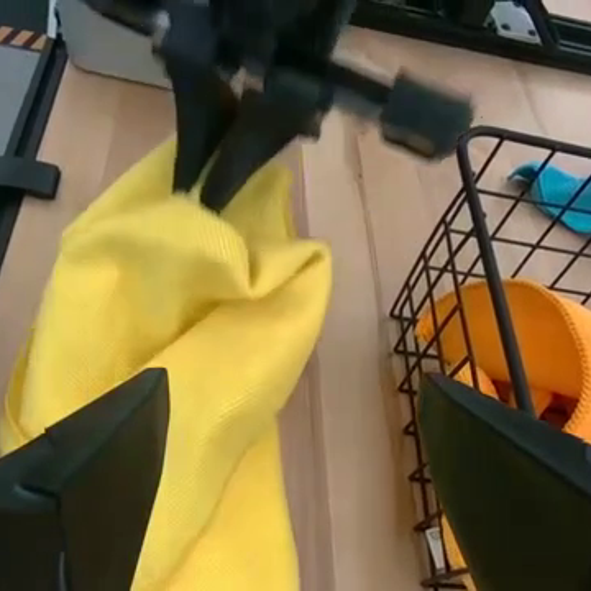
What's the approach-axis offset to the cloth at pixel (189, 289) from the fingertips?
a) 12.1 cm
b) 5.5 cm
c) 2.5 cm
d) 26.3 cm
a)
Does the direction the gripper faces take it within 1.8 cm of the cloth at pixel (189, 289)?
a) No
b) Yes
a)
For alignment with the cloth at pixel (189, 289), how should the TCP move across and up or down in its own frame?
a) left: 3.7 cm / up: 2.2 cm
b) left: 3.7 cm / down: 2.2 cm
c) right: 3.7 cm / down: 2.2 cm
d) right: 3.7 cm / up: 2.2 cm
b)
